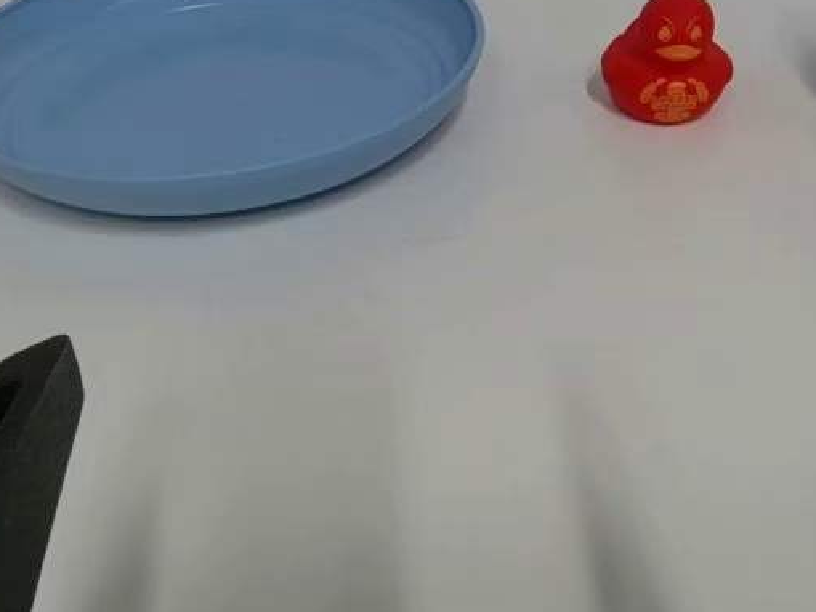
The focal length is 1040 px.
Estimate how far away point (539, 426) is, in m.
0.259
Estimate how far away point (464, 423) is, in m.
0.262
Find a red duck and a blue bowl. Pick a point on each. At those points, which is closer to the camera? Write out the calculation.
Red duck: at (664, 58), depth ≈ 35.7 cm
Blue bowl: at (201, 82), depth ≈ 41.0 cm
Depths: 35.7 < 41.0
Answer: red duck
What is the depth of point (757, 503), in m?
0.237
